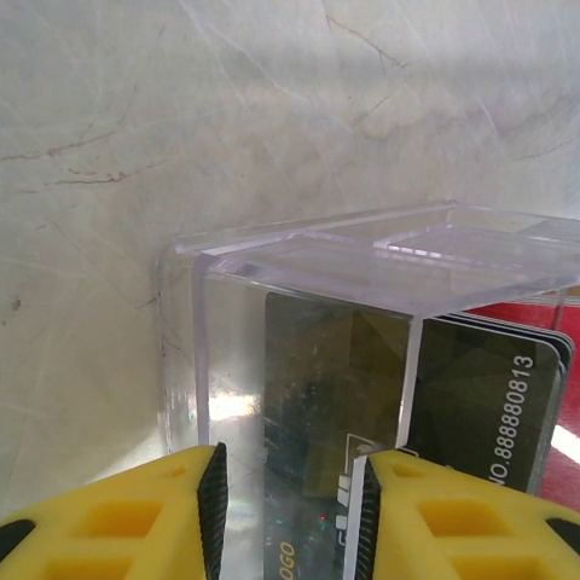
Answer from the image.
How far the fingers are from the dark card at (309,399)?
16 mm

